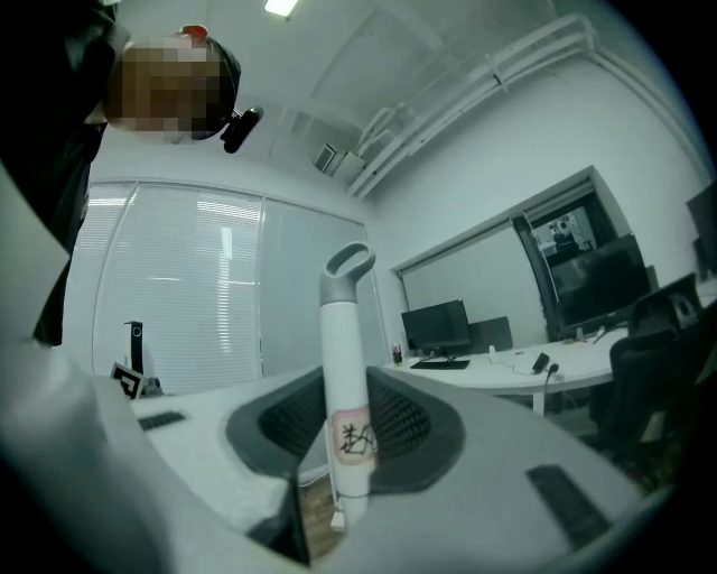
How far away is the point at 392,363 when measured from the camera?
1.524 m

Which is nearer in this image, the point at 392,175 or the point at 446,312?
the point at 446,312

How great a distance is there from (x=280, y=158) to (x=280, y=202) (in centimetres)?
68.8

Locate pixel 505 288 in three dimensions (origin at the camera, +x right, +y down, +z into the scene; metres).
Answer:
(1.226, 0.004, 1.089)

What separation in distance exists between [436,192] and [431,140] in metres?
0.703

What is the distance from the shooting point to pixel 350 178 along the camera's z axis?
77.61 inches

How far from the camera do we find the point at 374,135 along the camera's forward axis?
1.448 meters

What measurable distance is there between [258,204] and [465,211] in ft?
5.941

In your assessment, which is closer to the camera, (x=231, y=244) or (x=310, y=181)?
(x=231, y=244)

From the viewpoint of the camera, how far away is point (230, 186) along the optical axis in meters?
1.149

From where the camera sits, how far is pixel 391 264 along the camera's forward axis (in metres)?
1.951

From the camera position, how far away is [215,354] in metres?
0.845

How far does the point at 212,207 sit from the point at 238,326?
3.168ft

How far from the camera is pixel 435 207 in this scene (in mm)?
1492

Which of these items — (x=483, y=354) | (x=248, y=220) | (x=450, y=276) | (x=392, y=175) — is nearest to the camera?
(x=483, y=354)

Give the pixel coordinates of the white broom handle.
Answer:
(343, 415)

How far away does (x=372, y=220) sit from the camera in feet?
6.836

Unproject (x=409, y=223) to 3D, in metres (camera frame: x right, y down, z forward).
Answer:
(0.623, -0.714, 1.752)
